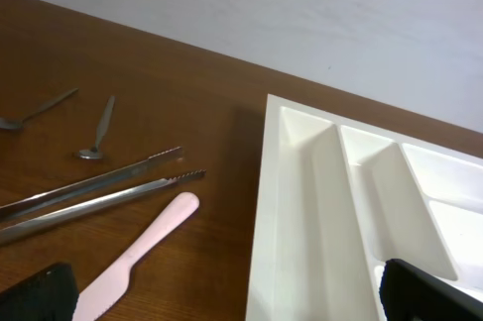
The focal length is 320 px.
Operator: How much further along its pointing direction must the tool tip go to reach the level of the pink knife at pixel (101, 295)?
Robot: about 3.5 in
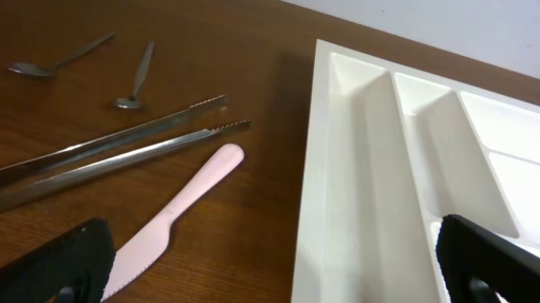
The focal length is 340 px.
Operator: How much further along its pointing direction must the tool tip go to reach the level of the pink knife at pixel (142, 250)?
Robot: about 3.5 in
